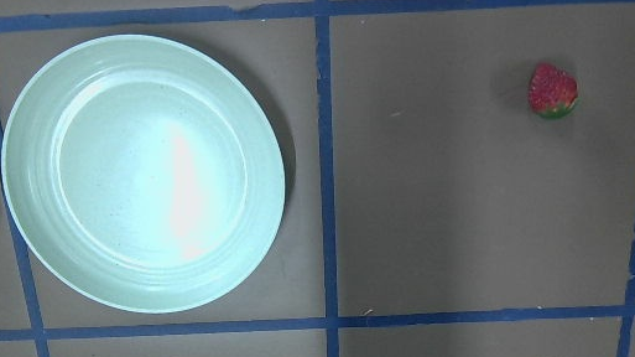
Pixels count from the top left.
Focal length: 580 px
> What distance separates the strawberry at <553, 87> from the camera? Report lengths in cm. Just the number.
38.7
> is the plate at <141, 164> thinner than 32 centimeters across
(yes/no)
Yes
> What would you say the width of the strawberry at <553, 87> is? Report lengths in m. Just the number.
0.032
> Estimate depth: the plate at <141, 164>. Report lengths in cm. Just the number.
42.3
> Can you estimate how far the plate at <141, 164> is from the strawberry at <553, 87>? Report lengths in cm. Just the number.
29.3
